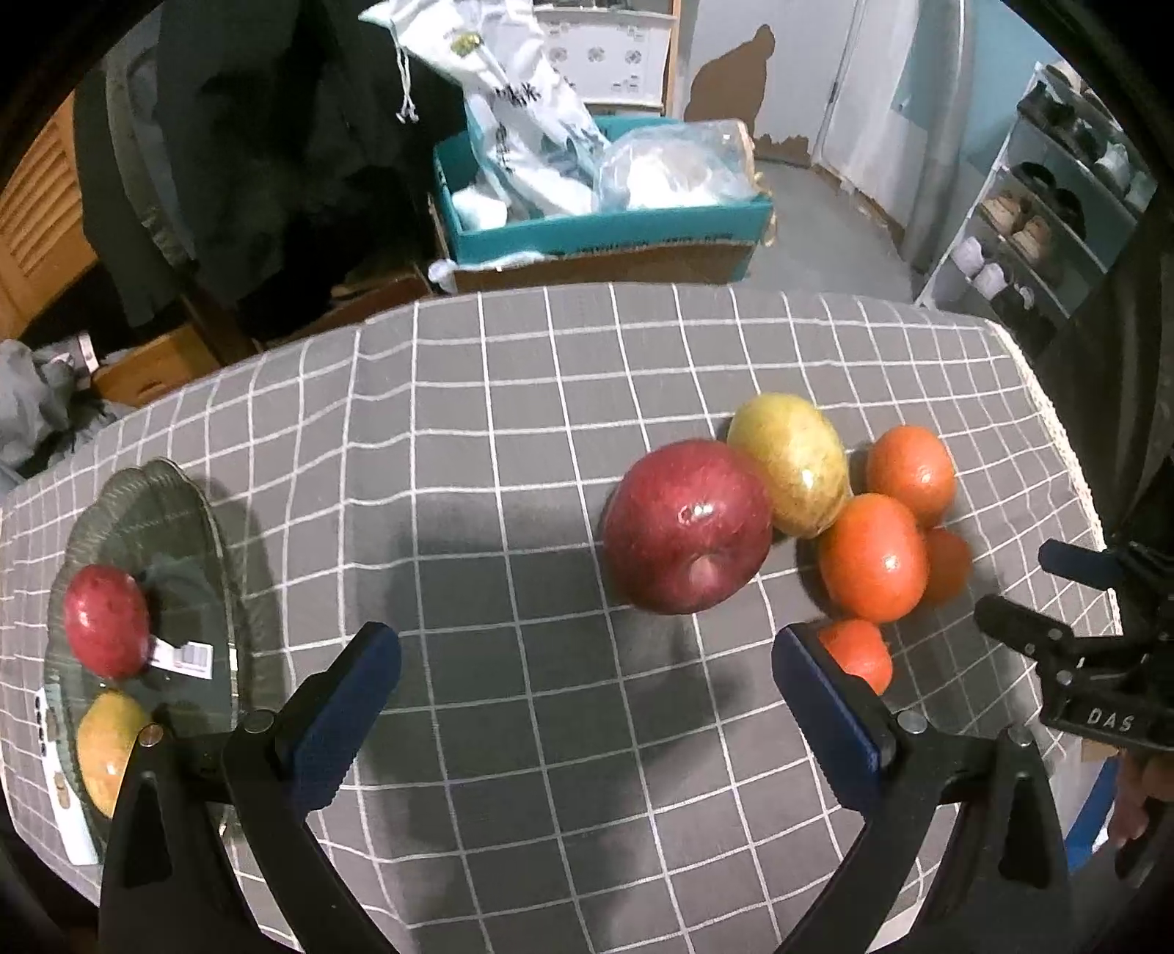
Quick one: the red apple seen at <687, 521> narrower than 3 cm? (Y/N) N
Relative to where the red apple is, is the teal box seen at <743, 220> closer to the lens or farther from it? farther
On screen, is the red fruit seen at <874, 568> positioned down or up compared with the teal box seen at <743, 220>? down
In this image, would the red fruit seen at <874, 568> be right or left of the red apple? right
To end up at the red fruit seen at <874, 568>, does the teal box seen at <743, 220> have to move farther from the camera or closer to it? closer
